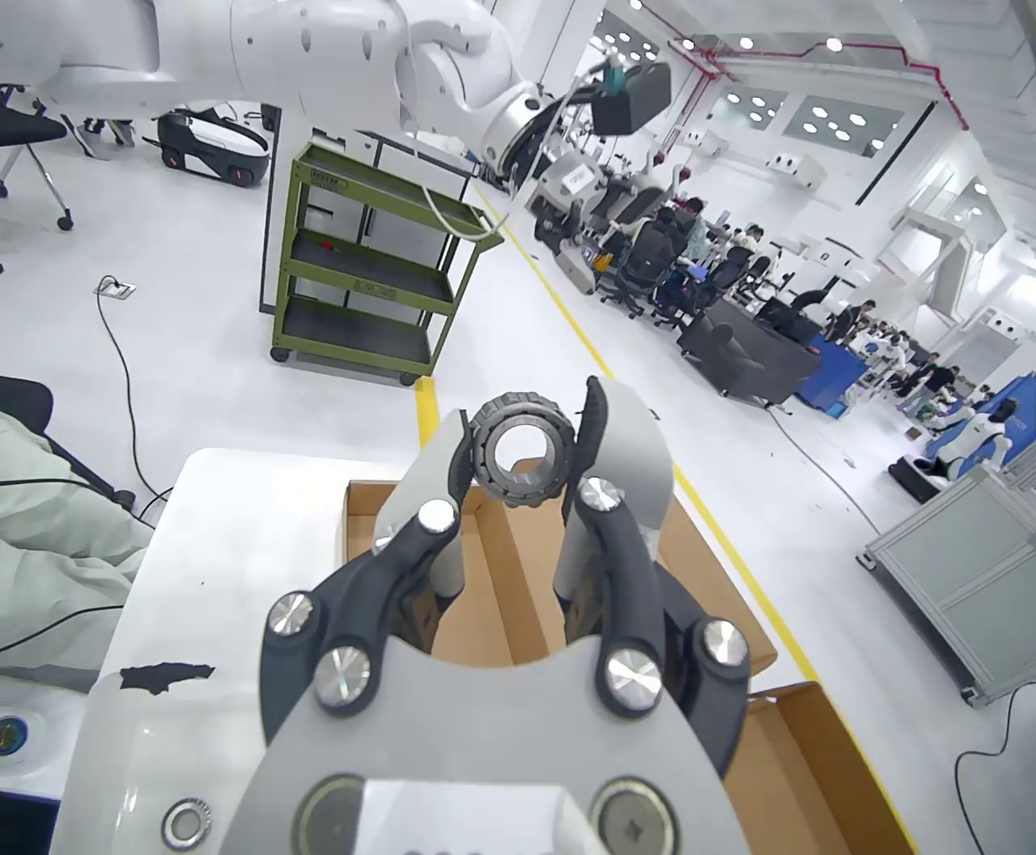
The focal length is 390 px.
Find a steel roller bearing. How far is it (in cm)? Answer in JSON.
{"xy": [508, 410], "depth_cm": 11.7}
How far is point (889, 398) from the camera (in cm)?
453.0
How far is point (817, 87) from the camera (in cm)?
491.6
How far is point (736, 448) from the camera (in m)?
2.59
